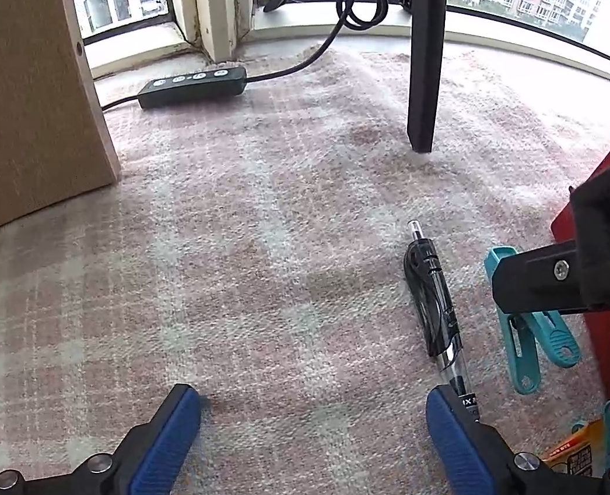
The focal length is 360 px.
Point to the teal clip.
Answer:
(532, 339)

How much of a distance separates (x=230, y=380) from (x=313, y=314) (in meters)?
0.04

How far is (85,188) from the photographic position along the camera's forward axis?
7.25 inches

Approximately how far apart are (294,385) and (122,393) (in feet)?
0.24

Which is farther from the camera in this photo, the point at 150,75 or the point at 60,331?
the point at 150,75

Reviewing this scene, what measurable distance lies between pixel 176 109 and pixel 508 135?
24.2cm

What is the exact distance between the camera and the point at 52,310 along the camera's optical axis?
0.14 m

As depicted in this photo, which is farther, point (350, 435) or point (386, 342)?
point (386, 342)

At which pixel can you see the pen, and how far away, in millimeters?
[433, 305], 143 millimeters

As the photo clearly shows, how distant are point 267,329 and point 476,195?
14.2 centimetres

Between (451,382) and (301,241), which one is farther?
(301,241)

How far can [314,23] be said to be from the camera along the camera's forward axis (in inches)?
11.32

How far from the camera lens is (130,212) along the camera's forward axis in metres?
0.18

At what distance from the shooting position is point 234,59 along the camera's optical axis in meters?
0.27

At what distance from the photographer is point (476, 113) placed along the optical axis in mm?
243

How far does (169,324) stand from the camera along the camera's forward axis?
14.4 cm

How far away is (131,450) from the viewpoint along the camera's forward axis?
72mm

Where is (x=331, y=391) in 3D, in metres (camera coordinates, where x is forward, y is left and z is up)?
(0.132, -0.010, -0.056)

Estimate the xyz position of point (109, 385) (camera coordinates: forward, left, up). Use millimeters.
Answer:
(128, 84, -56)
